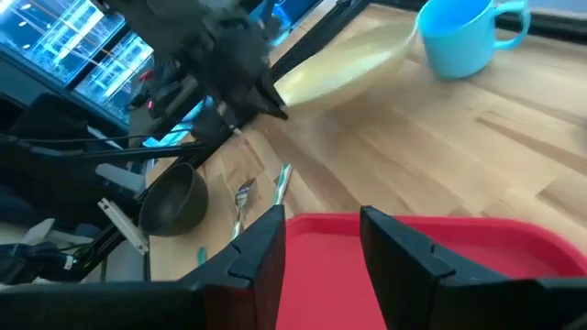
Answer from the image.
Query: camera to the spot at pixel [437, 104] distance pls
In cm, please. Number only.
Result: 41.6
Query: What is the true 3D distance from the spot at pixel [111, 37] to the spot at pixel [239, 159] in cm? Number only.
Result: 316.0
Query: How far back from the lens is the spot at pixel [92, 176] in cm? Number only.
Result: 62.4
